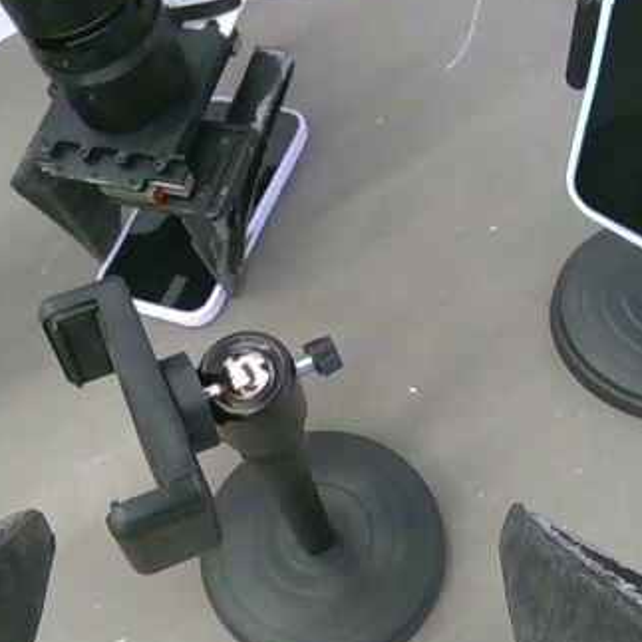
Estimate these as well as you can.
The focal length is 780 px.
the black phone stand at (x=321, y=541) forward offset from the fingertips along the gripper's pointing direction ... 3.8 inches
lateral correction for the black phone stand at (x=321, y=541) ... Right
